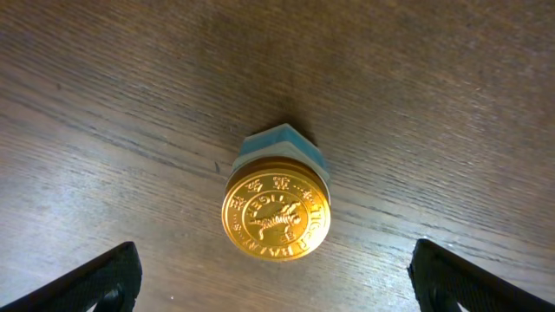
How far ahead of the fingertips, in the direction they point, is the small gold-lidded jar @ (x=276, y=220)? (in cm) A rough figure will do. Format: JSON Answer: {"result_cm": 1}
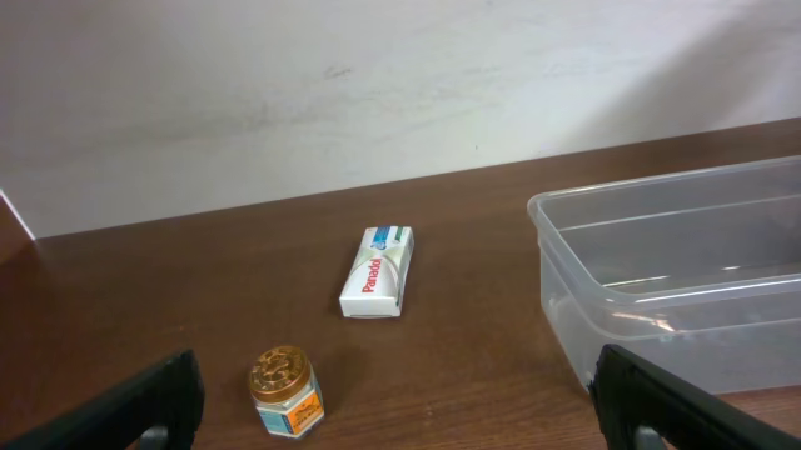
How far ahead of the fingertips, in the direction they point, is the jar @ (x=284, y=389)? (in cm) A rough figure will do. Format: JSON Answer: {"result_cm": 11}
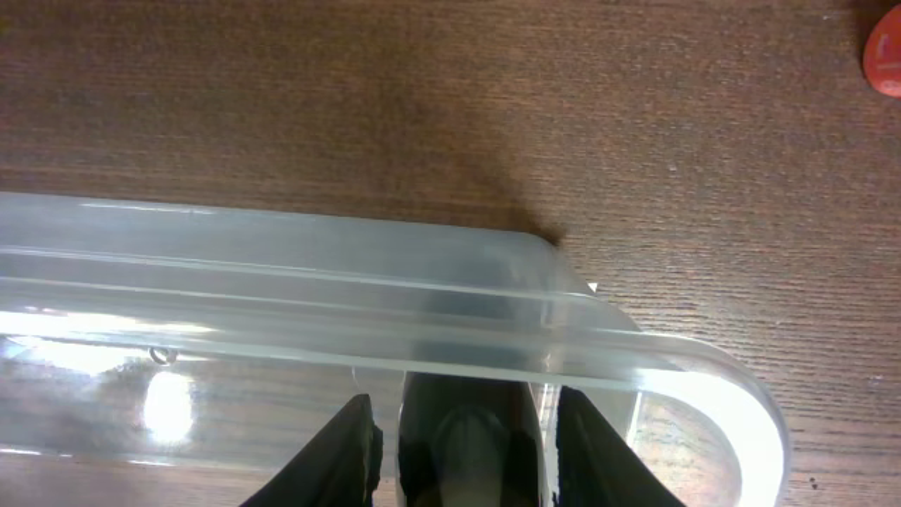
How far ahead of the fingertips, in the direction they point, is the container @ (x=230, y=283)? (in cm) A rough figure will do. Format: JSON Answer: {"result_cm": 8}
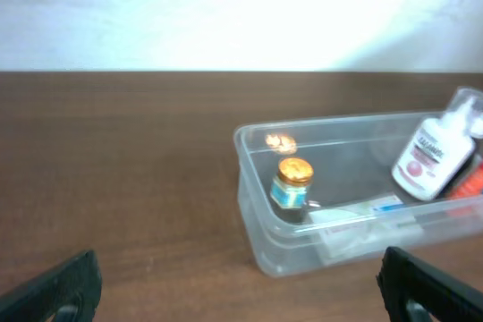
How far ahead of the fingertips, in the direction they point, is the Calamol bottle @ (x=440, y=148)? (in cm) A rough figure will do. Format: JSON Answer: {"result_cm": 24}
